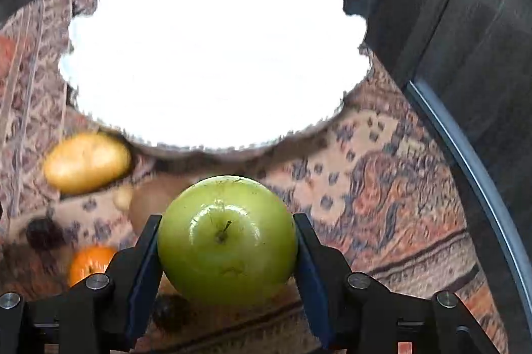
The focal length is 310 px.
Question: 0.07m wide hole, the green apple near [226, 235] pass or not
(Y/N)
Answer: Y.

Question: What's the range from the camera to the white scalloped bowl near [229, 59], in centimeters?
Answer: 32.1cm.

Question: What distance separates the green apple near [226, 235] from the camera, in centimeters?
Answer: 8.8cm.

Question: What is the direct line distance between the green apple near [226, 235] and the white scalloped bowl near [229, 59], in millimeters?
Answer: 258mm.

